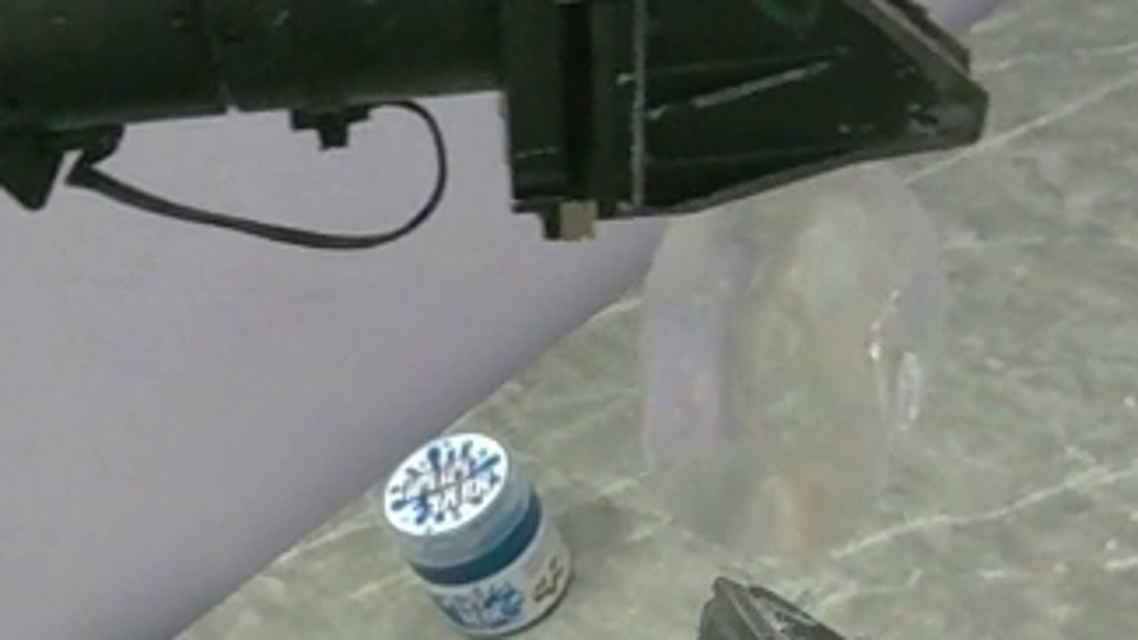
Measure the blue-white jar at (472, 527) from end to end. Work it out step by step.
Real size ~ 9.1 cm
Opposite edges: (420, 449), (535, 620)
Apparent size = sqrt((535 - 420)**2 + (620 - 449)**2) = 206 px
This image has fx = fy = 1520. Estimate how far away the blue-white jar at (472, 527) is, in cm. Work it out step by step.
Depth = focal length * real size / apparent size = 1520 * 9.1 / 206 = 67.1 cm
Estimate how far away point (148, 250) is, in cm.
71.1
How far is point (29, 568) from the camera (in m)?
0.755
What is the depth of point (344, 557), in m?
0.764
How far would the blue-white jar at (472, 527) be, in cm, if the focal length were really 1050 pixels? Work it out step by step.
Depth = focal length * real size / apparent size = 1050 * 9.1 / 206 = 46.4 cm
